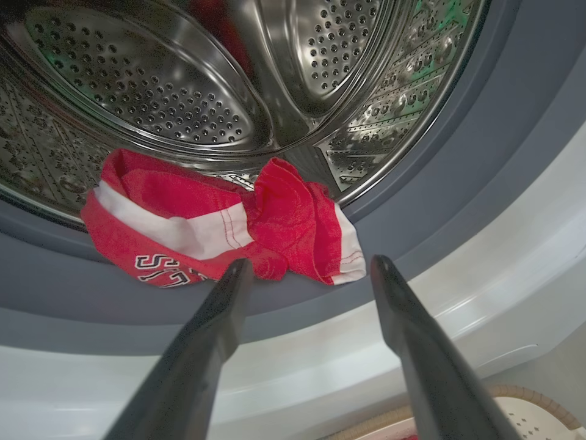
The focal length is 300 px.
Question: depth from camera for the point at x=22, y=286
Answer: 0.157m

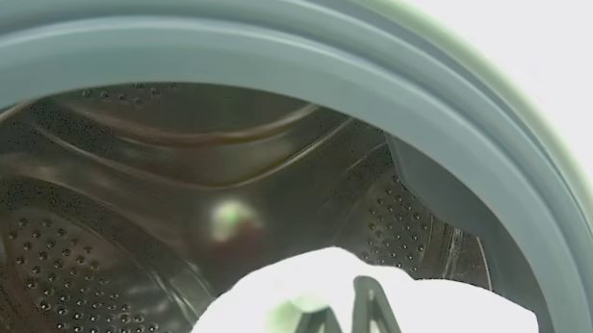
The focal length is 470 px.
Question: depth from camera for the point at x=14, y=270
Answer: 0.520m

